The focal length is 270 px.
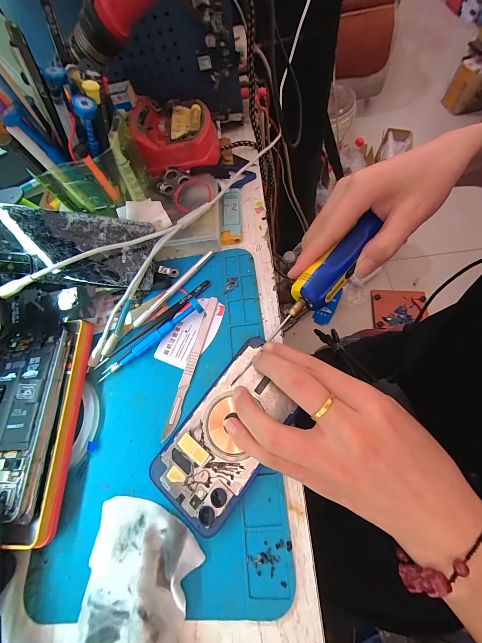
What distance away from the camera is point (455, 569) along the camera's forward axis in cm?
16.8

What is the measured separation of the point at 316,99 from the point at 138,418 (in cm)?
75.5

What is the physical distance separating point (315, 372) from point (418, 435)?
7.3 cm

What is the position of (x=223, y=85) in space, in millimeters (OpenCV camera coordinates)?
(-22, -292, 326)

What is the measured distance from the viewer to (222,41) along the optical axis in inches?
11.15

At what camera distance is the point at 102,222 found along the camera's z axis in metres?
0.264

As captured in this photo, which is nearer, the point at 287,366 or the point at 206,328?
the point at 287,366

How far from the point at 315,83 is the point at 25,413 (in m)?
0.770

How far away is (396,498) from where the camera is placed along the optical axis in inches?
6.80

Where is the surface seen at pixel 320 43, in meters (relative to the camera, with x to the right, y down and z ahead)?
(0.151, -0.532, 0.506)

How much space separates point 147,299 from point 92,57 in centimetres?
22.1

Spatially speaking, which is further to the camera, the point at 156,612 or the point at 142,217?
the point at 142,217

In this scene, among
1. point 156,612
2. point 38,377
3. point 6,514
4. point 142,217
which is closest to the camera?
point 156,612

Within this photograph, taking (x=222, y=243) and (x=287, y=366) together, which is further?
(x=222, y=243)

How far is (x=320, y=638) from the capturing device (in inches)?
6.82

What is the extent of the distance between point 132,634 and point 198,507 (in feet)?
0.238

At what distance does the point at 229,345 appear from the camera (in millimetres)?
256

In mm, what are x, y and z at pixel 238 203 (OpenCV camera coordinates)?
(-3, -142, 320)

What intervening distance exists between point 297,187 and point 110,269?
798 millimetres

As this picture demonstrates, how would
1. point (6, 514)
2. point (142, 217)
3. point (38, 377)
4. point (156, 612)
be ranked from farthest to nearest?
point (142, 217), point (38, 377), point (6, 514), point (156, 612)

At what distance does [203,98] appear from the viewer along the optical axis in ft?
1.112

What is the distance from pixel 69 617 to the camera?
0.631 feet

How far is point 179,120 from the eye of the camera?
1.038 feet
